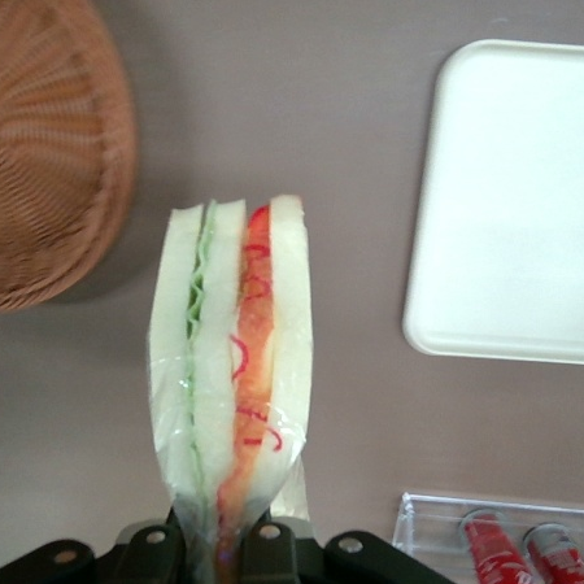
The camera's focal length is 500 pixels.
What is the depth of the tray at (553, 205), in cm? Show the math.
Physical size ≈ 27.3 cm
Edge pixels: (554, 363), (575, 47)
Apparent size = sqrt((575 - 554)^2 + (363 - 47)^2) = 317 px
Depth = focal length * physical size / apparent size = 500 * 27.3 / 317 = 43.1 cm
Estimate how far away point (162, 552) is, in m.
0.108
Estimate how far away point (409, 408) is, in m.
0.511
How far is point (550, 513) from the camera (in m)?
0.550
